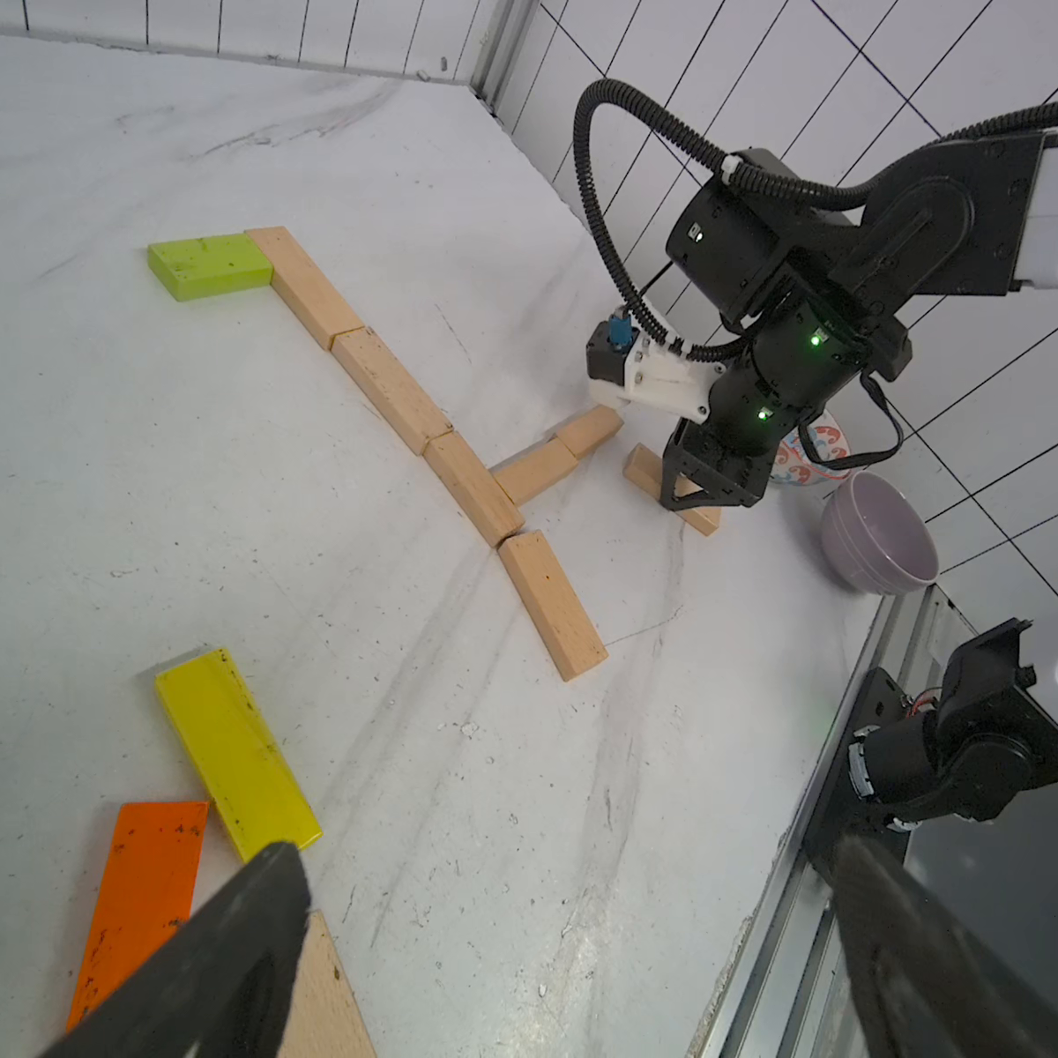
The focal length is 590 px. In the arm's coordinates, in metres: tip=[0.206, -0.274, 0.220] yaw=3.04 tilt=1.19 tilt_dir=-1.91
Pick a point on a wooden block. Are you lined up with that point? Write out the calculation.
Wooden block: at (531, 563)
Spot straight below the gripper: (302, 958)
Offset right in the picture ≈ 0.087 m
Offset up in the picture ≈ 0.193 m
Picture right, in the arm's axes = (cos(yaw), sin(yaw)) = (cos(3.04), sin(3.04)) = (-0.995, 0.101)
Picture up, in the arm's axes = (-sin(yaw), cos(yaw)) = (-0.101, -0.995)
Move = offset right × picture right + offset up × picture up = 0.087 × (-0.995, 0.101) + 0.193 × (-0.101, -0.995) = (-0.106, -0.183) m
Goal = tip + move = (0.206, -0.274) + (-0.106, -0.183) = (0.100, -0.457) m
Length of the move = √((-0.106)² + (-0.183)²) = 0.211 m
Lined up (within 0.02 m)? 0.211 ≥ 0.02, so no
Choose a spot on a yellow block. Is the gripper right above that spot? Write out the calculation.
Yellow block: at (266, 813)
Spot straight below the gripper: (302, 958)
Offset right in the picture ≈ -0.028 m
Offset up in the picture ≈ 0.043 m
Picture right, in the arm's axes = (cos(yaw), sin(yaw)) = (cos(3.04), sin(3.04)) = (-0.995, 0.101)
Picture up, in the arm's axes = (-sin(yaw), cos(yaw)) = (-0.101, -0.995)
Move = offset right × picture right + offset up × picture up = -0.028 × (-0.995, 0.101) + 0.043 × (-0.101, -0.995) = (0.024, -0.046) m
Goal = tip + move = (0.206, -0.274) + (0.024, -0.046) = (0.230, -0.320) m
Length of the move = √(0.024² + (-0.046)²) = 0.052 m
Lined up (within 0.02 m)? 0.052 ≥ 0.02, so no
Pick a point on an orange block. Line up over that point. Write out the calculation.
Orange block: at (143, 905)
Spot straight below the gripper: (302, 958)
Offset right in the picture ≈ -0.060 m
Offset up in the picture ≈ 0.012 m
Picture right, in the arm's axes = (cos(yaw), sin(yaw)) = (cos(3.04), sin(3.04)) = (-0.995, 0.101)
Picture up, in the arm's axes = (-sin(yaw), cos(yaw)) = (-0.101, -0.995)
Move = offset right × picture right + offset up × picture up = -0.060 × (-0.995, 0.101) + 0.012 × (-0.101, -0.995) = (0.058, -0.018) m
Goal = tip + move = (0.206, -0.274) + (0.058, -0.018) = (0.264, -0.292) m
Length of the move = √(0.058² + (-0.018)²) = 0.061 m
Lined up before the move (within 0.02 m)? 0.061 ≥ 0.02, so no
